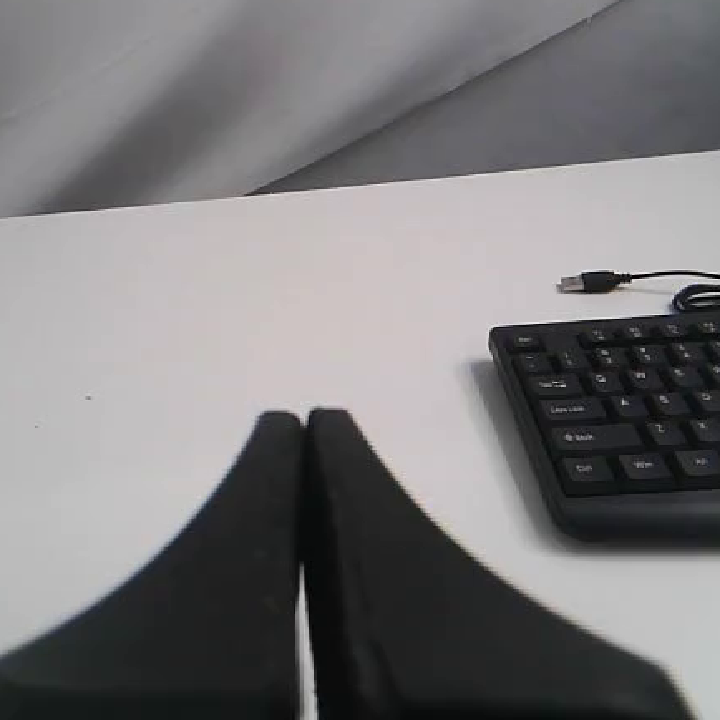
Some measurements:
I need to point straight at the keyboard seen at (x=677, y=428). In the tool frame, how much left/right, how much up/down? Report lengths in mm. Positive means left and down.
[-172, 122]
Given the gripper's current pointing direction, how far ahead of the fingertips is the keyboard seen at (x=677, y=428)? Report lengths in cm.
22.9
